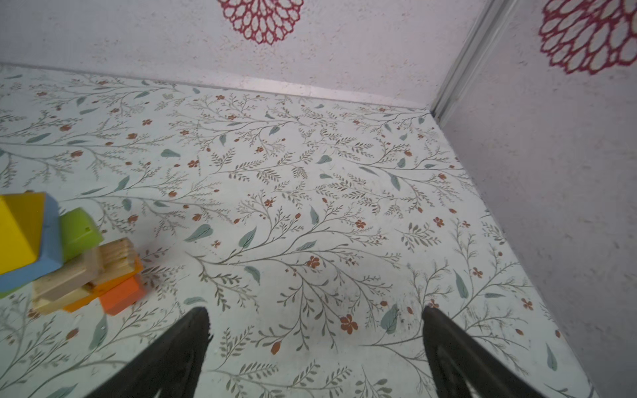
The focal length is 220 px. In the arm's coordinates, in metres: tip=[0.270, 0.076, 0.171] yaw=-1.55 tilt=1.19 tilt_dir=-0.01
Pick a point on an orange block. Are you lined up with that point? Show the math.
Orange block: pixel (120, 296)
Where the gripper would land, going straight down: (300, 366)
Error right in the image ≈ -0.170 m
Error up in the image ≈ 0.047 m
Image right, in the arm's axes = (cos(yaw), sin(yaw)) = (cos(-1.55), sin(-1.55)) = (0.021, -1.000)
Image up, in the arm's axes = (-sin(yaw), cos(yaw)) = (1.000, 0.021)
Move = error right × image right + error up × image up = -0.170 × (0.021, -1.000) + 0.047 × (1.000, 0.021) = (0.043, 0.171) m
Goal = tip + move = (0.270, 0.076) + (0.043, 0.171) = (0.313, 0.247) m
Length of the move = √(0.043² + 0.171²) = 0.176 m
Lined up (within 0.02 m)? 0.176 ≥ 0.02, so no
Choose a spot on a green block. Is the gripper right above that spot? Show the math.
Green block: pixel (80, 231)
Where the gripper would land, going straight down: (300, 366)
Error right in the image ≈ -0.171 m
Error up in the image ≈ 0.068 m
Image right, in the arm's axes = (cos(yaw), sin(yaw)) = (cos(-1.55), sin(-1.55)) = (0.021, -1.000)
Image up, in the arm's axes = (-sin(yaw), cos(yaw)) = (1.000, 0.021)
Move = error right × image right + error up × image up = -0.171 × (0.021, -1.000) + 0.068 × (1.000, 0.021) = (0.064, 0.172) m
Goal = tip + move = (0.270, 0.076) + (0.064, 0.172) = (0.334, 0.248) m
Length of the move = √(0.064² + 0.172²) = 0.184 m
Lined up (within 0.02 m)? 0.184 ≥ 0.02, so no
